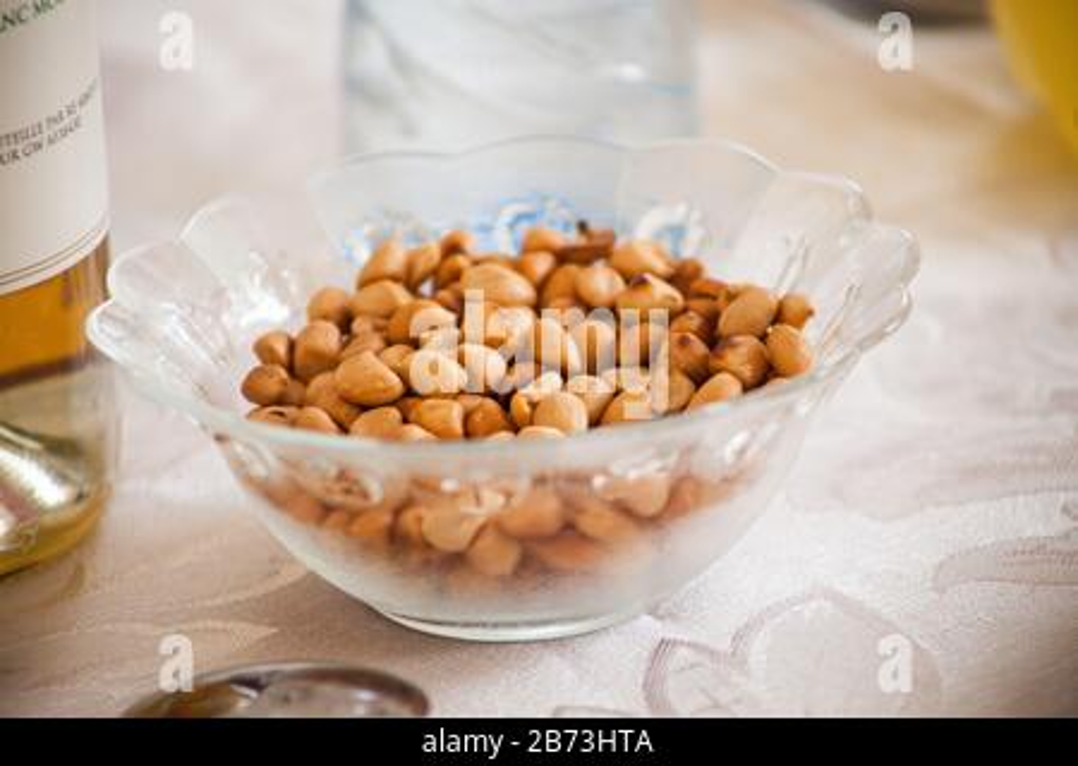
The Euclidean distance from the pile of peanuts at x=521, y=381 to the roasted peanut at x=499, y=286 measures twenty-six millimetres.
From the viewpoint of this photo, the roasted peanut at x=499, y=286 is four hundred four millimetres away.
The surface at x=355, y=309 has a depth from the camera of four hundred twelve millimetres.
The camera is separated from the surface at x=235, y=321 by four hundred twenty millimetres.
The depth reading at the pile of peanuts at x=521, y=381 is three hundred eighty-four millimetres.
